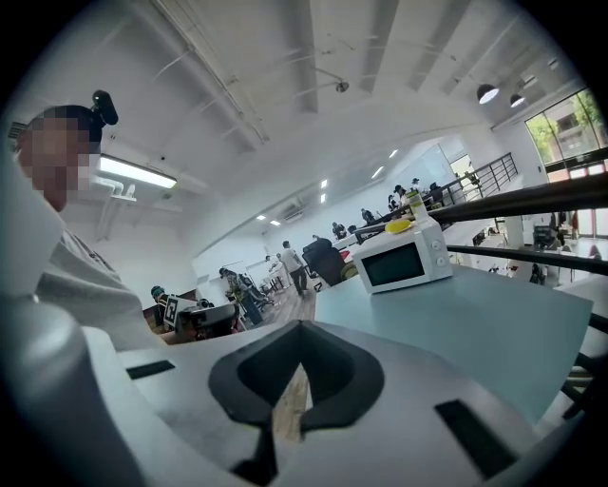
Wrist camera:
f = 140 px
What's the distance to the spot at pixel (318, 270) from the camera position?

Approximately 53.3 in.

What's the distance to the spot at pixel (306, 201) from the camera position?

Approximately 212.3 in.

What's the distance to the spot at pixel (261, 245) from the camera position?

Approximately 232.5 in.

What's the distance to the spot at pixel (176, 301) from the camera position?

Approximately 8.8 in.

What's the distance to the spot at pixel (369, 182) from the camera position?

Approximately 208.2 in.

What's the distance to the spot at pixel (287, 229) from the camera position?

Approximately 217.2 in.

